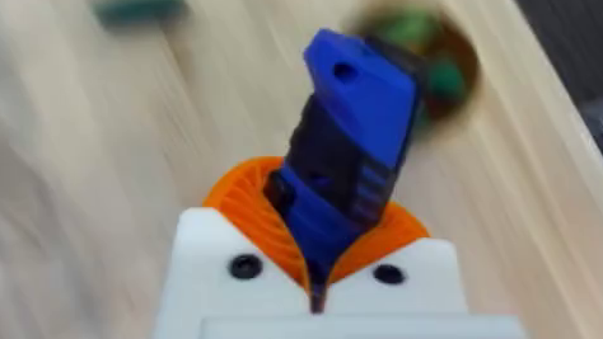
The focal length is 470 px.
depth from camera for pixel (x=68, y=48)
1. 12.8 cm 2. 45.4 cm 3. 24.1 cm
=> 2
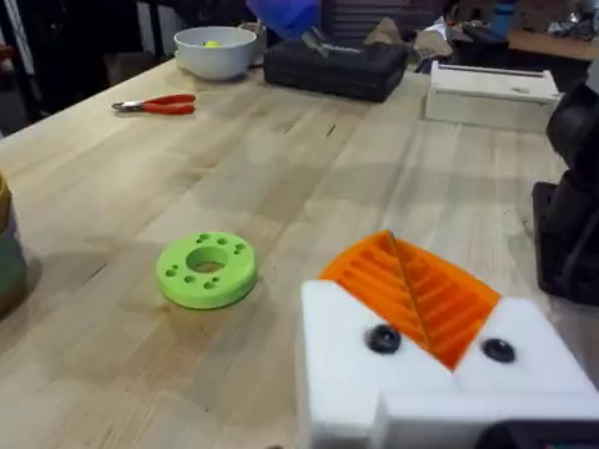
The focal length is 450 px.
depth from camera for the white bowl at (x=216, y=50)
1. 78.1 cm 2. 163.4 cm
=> 1
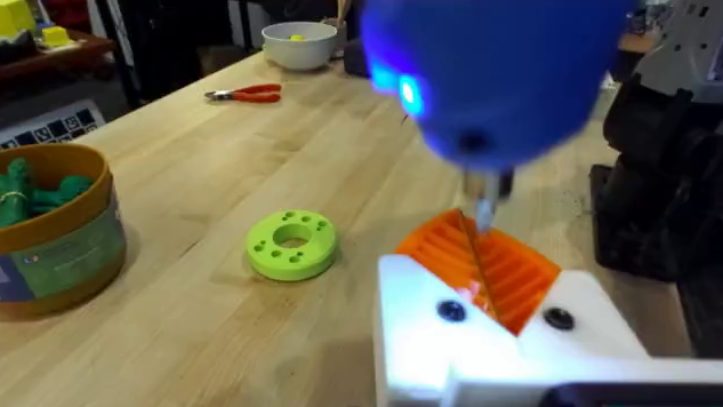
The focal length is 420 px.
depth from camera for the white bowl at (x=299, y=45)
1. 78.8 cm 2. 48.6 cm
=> 1
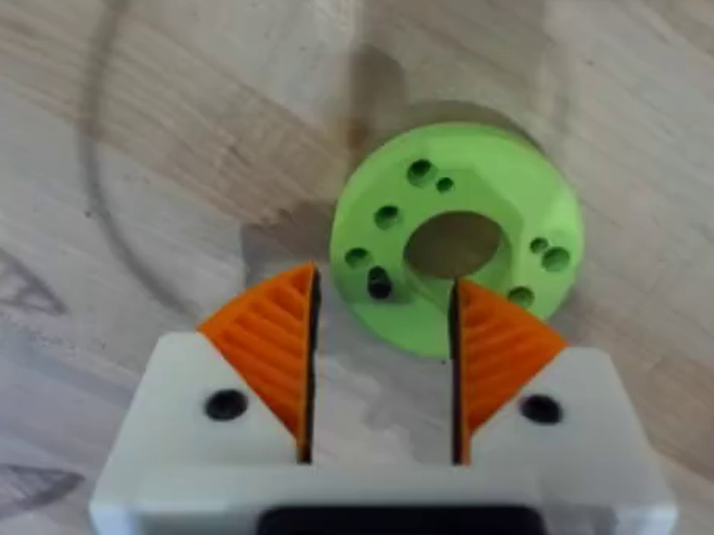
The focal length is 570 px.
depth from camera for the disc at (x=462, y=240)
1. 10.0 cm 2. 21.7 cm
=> 2
